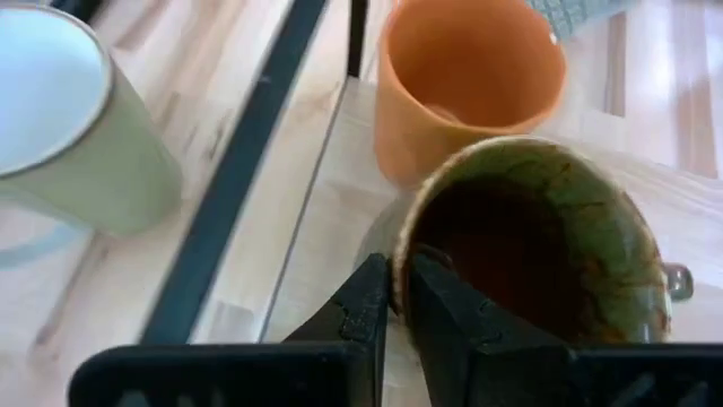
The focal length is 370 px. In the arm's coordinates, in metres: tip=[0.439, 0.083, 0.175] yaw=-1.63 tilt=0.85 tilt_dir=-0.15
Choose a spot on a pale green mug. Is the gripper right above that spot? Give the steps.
Pale green mug: at (62, 124)
Where the gripper would land: (398, 270)
Error right in the picture ≈ -0.138 m
Error up in the picture ≈ 0.070 m
Picture right, in the arm's axes = (cos(yaw), sin(yaw)) = (cos(-1.63), sin(-1.63)) = (-0.059, -0.998)
Picture up, in the arm's axes = (-sin(yaw), cos(yaw)) = (0.998, -0.059)
Move = error right × picture right + error up × picture up = -0.138 × (-0.059, -0.998) + 0.070 × (0.998, -0.059) = (0.078, 0.134) m
Goal = tip + move = (0.439, 0.083) + (0.078, 0.134) = (0.517, 0.217) m
Length of the move = √(0.078² + 0.134²) = 0.155 m
Lined up (within 0.02 m)? 0.155 ≥ 0.02, so no
